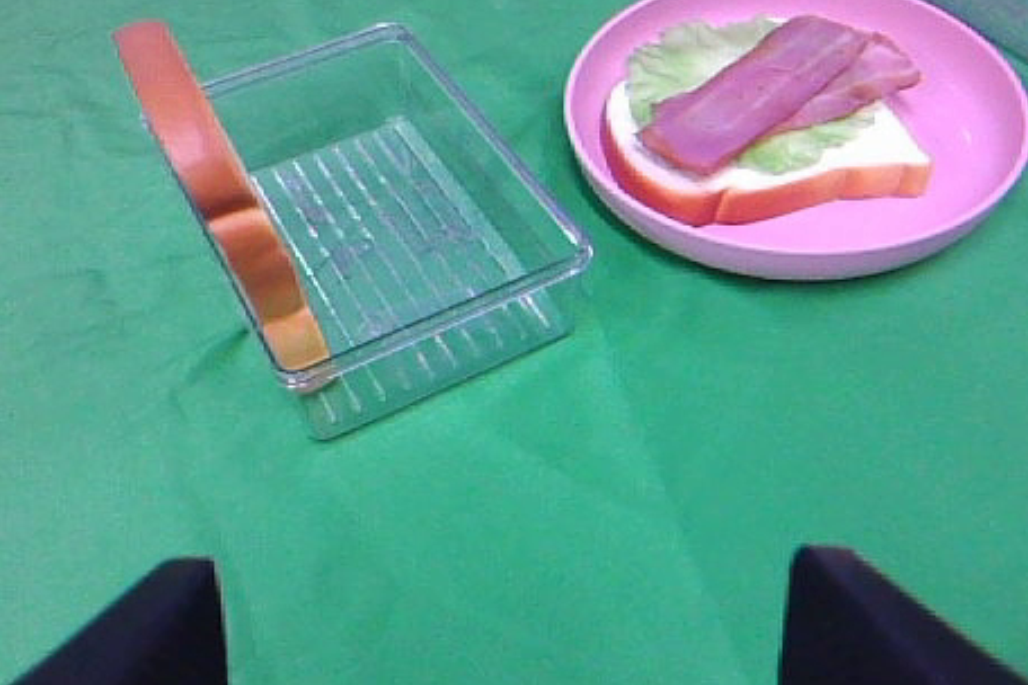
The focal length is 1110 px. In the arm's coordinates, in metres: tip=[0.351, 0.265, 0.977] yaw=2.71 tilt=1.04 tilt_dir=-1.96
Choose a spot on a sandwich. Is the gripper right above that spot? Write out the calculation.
Sandwich: pixel (756, 118)
Going straight down, the gripper lands: below the picture
Gap right in the picture ≈ 0.109 m
Gap up in the picture ≈ 0.337 m
Picture right, in the arm's axes = (cos(yaw), sin(yaw)) = (cos(2.71), sin(2.71)) = (-0.908, 0.418)
Picture up, in the arm's axes = (-sin(yaw), cos(yaw)) = (-0.418, -0.908)
Move = gap right · picture right + gap up · picture up = 0.109 · (-0.908, 0.418) + 0.337 · (-0.418, -0.908) = (-0.240, -0.260) m
New position = tip + move = (0.351, 0.265) + (-0.240, -0.260) = (0.111, 0.005) m
Length of the move = √((-0.240)² + (-0.260)²) = 0.354 m
Lined up (within 0.02 m)? 0.354 ≥ 0.02, so no
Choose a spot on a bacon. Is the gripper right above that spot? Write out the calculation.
Bacon: pixel (699, 127)
Going straight down, the gripper lands: below the picture
Gap right in the picture ≈ 0.083 m
Gap up in the picture ≈ 0.336 m
Picture right, in the arm's axes = (cos(yaw), sin(yaw)) = (cos(2.71), sin(2.71)) = (-0.908, 0.418)
Picture up, in the arm's axes = (-sin(yaw), cos(yaw)) = (-0.418, -0.908)
Move = gap right · picture right + gap up · picture up = 0.083 · (-0.908, 0.418) + 0.336 · (-0.418, -0.908) = (-0.216, -0.270) m
New position = tip + move = (0.351, 0.265) + (-0.216, -0.270) = (0.135, -0.005) m
Length of the move = √((-0.216)² + (-0.270)²) = 0.346 m
Lined up (within 0.02 m)? 0.346 ≥ 0.02, so no
